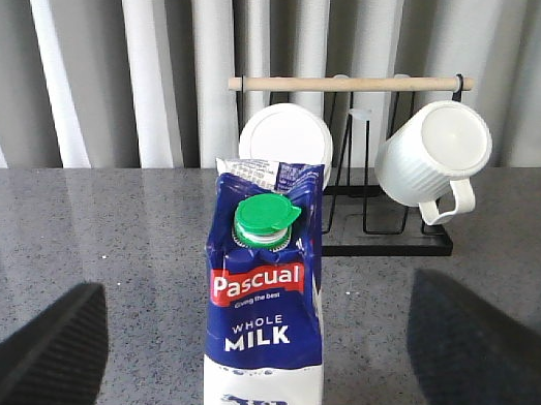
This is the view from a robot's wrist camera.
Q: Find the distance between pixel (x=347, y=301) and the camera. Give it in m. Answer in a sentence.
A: From where the picture was taken, pixel (x=347, y=301) is about 0.485 metres away.
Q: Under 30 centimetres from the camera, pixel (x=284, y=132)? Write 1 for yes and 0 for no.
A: 0
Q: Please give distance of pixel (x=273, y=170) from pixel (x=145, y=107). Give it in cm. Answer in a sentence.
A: The vector from pixel (x=273, y=170) to pixel (x=145, y=107) has a length of 39.6 centimetres.
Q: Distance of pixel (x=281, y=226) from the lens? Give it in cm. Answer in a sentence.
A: From the viewpoint of this photo, pixel (x=281, y=226) is 25.2 centimetres away.
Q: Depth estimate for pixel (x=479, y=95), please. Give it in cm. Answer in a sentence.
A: The camera sees pixel (x=479, y=95) at a depth of 65.8 centimetres.
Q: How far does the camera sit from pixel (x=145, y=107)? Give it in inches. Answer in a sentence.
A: Relative to the camera, pixel (x=145, y=107) sits at a depth of 25.3 inches.
